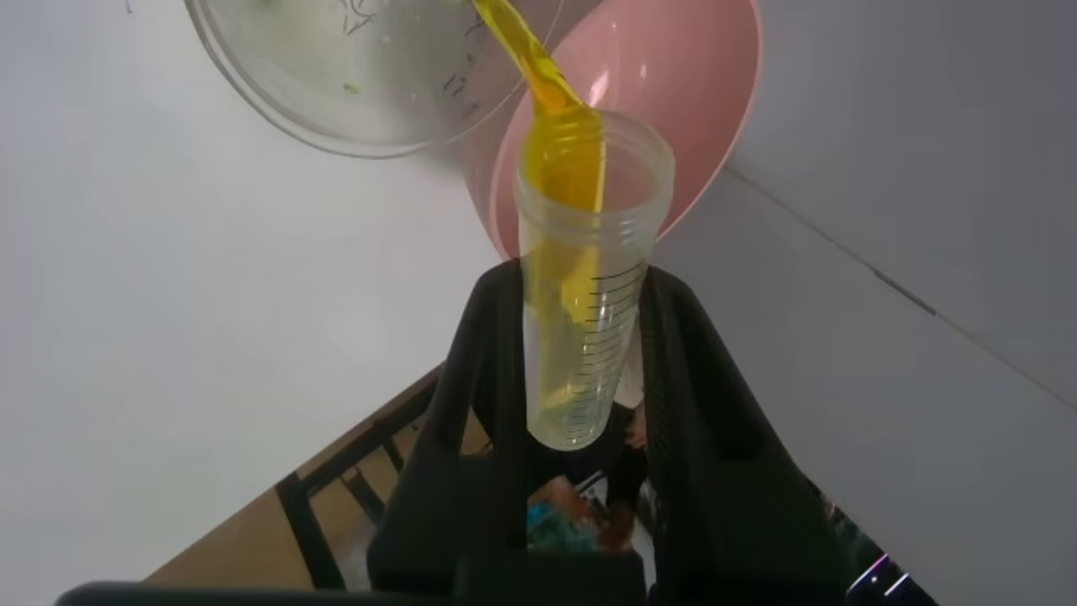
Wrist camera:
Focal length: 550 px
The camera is 21.4 centimetres above the table.
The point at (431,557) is 19.2 centimetres above the table.
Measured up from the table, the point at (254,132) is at 0.0 centimetres.
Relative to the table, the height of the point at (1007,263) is 19.8 centimetres.
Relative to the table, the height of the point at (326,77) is 0.0 centimetres.
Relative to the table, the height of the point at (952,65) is 12.9 centimetres.
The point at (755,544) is 21.5 centimetres above the table.
